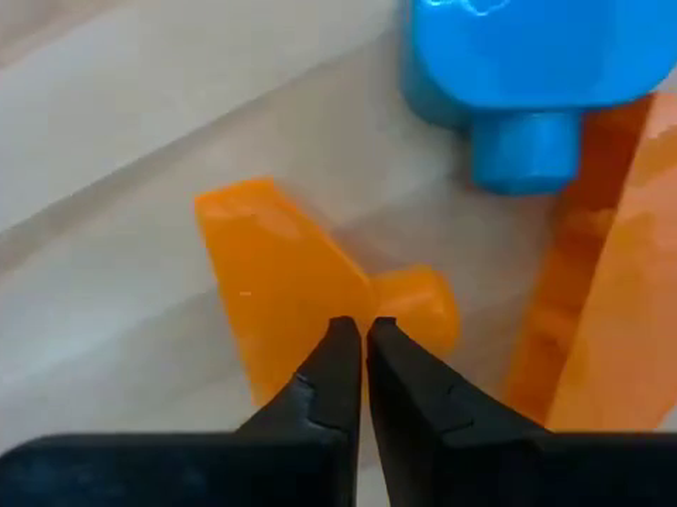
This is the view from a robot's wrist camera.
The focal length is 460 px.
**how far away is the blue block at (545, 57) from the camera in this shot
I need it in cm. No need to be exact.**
11 cm

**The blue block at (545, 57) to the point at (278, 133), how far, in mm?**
74 mm

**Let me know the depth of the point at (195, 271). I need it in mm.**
145 mm

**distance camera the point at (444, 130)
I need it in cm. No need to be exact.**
14 cm

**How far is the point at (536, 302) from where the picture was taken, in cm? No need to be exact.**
14 cm

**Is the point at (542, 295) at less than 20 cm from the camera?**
yes

